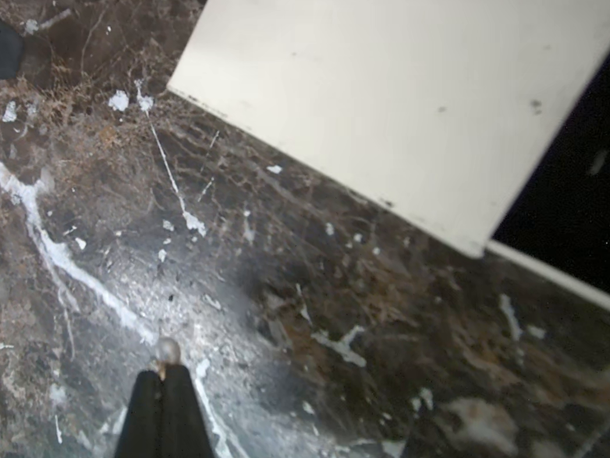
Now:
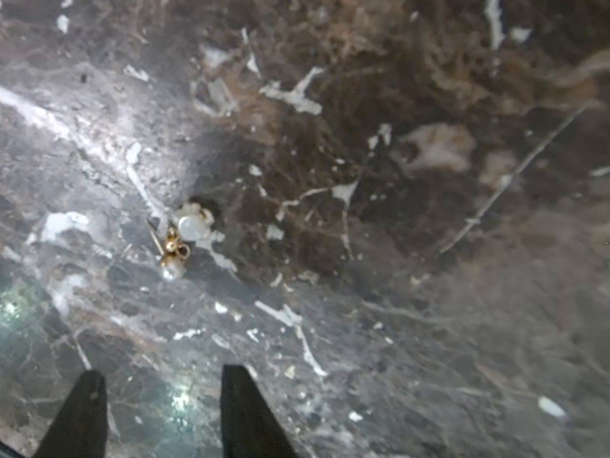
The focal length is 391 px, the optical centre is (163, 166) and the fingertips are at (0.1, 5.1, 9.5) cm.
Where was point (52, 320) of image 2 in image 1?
out of view
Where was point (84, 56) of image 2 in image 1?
[174, 281]
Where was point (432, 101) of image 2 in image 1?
[466, 376]
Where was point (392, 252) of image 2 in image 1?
out of view
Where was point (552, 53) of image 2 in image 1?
[572, 355]
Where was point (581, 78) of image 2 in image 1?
[608, 384]
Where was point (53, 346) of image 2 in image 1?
out of view
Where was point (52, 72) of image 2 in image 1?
[148, 288]
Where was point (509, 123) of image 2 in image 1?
[547, 414]
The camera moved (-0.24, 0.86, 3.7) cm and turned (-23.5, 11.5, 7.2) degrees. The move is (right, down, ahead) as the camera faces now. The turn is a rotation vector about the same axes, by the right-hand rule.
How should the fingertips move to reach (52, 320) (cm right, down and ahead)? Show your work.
Match in image 1: out of view, so can't triangulate
Estimated depth ≈ 14.6 cm
Right of the camera ≈ -4.2 cm
Down from the camera ≈ 5.3 cm
From the fingertips = (right, down, depth) − fingertips = (-4.2, 5.3, 14.6) − (0.1, 5.1, 9.5) = (-4.3, 0.2, 5.1) cm
Would closing now pinch that exact spot? no
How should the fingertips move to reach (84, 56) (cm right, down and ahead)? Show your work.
Match in image 1: (174, 281)
Lens distortion: small, but non-square pixels can throw off triangulation
Estimated depth ≈ 10.9 cm
Right of the camera ≈ -2.2 cm
Down from the camera ≈ -2.9 cm
From the fingertips = (right, down, depth) − fingertips = (-2.2, -2.9, 10.9) − (0.1, 5.1, 9.5) = (-2.3, -8.0, 1.4) cm
Would closing now pinch that exact spot? no
